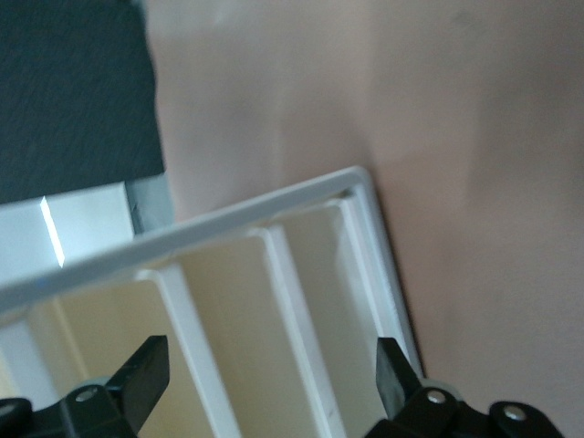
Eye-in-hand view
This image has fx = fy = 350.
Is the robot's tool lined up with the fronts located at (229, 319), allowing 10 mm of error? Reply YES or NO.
NO
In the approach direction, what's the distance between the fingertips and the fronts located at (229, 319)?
59 mm
